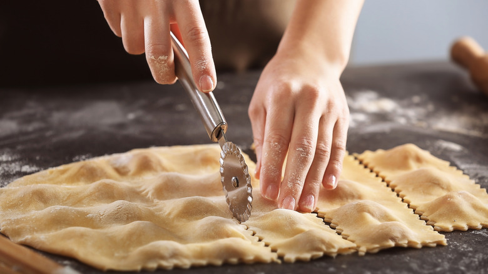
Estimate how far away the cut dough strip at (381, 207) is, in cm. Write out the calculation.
Edge pixels: (346, 155), (445, 245)
Physical span: about 7.8 cm
Apparent span = sqrt((445 - 346)^2 + (245 - 155)^2) = 134 px
Focal length: about 1150 px
Depth = focal length * physical span / apparent span = 1150 * 7.8 / 134 = 66.9 cm
